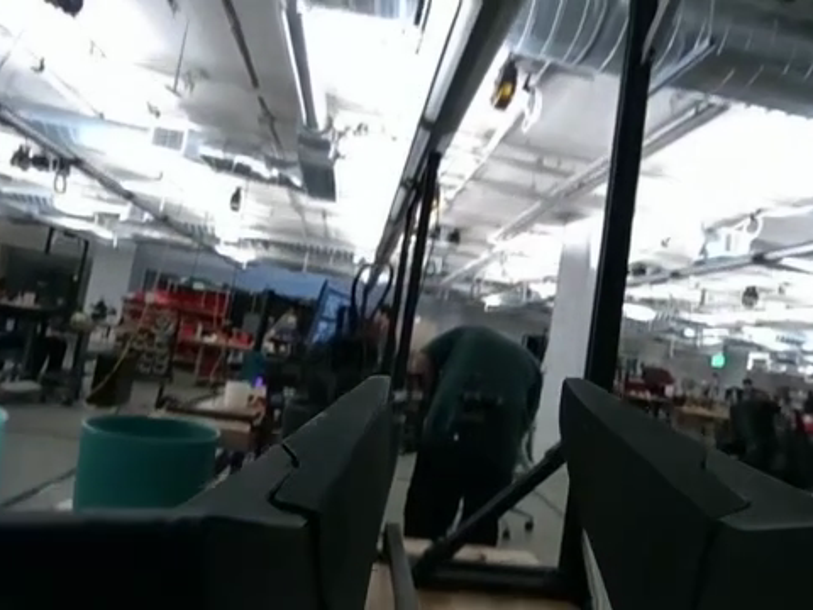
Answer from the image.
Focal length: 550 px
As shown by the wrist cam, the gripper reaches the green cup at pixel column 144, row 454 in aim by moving down.
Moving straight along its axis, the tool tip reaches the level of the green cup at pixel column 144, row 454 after 0.157 meters.
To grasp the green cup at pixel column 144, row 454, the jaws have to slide left.
